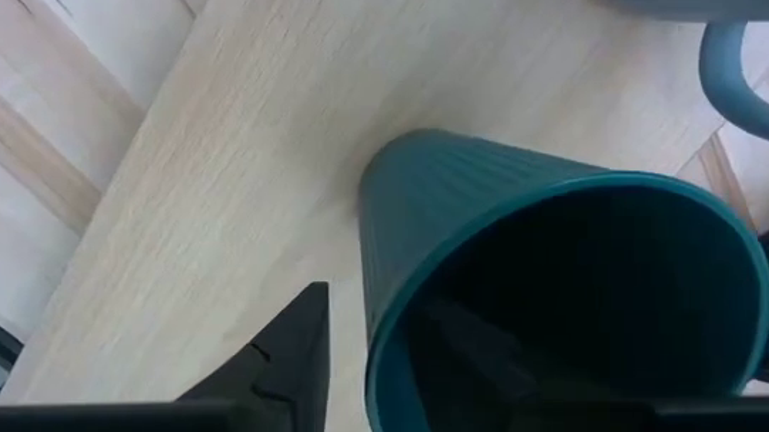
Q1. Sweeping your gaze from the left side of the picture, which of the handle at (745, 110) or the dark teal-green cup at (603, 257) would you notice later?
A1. The handle.

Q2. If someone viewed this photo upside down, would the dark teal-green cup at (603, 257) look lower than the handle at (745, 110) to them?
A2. No.

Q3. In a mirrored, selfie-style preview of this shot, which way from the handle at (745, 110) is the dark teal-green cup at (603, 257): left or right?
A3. Right.

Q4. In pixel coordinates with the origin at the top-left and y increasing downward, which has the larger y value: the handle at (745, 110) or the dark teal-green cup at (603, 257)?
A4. The dark teal-green cup.

